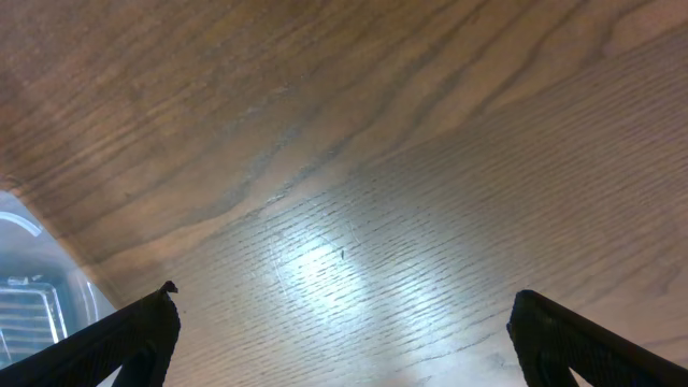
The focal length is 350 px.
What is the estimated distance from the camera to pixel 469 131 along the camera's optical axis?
209mm

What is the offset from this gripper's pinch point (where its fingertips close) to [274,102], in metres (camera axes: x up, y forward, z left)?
(0.087, 0.110, 0.039)

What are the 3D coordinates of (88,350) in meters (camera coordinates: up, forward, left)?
(-0.030, 0.066, 0.048)

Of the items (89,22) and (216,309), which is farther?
(216,309)

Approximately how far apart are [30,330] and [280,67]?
0.278 meters

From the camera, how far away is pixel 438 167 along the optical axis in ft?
0.713

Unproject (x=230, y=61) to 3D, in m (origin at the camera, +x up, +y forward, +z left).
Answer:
(0.074, 0.197, 0.063)

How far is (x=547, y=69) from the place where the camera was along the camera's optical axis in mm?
196

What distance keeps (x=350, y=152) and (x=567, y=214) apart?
0.485ft

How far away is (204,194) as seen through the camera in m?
0.226

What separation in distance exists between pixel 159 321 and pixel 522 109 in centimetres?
20.9

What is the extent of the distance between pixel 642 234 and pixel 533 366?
216 millimetres

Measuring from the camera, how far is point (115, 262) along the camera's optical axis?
0.245 meters

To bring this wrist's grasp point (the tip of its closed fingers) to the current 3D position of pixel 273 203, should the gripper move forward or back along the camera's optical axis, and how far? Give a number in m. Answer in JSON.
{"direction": "forward", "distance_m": 0.133}

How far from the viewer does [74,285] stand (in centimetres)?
25.2

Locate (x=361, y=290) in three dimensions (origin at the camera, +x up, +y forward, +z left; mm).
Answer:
(-71, 250, -15)

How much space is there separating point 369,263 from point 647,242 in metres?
0.188

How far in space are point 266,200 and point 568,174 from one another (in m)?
0.192

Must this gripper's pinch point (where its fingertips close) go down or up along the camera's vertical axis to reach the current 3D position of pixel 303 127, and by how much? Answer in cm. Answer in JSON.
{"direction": "up", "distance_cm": 7.4}

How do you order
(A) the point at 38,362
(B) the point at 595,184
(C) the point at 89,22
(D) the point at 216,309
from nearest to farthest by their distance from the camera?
(A) the point at 38,362, (C) the point at 89,22, (B) the point at 595,184, (D) the point at 216,309

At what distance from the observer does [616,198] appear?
222 millimetres

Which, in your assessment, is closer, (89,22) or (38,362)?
(38,362)

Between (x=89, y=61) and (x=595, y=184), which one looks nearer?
(x=89, y=61)

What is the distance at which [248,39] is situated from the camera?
0.632 ft

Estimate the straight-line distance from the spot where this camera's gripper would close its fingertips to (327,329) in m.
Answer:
0.182

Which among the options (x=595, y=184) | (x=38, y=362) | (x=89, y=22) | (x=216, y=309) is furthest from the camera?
(x=216, y=309)

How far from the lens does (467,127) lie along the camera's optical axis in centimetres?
20.8
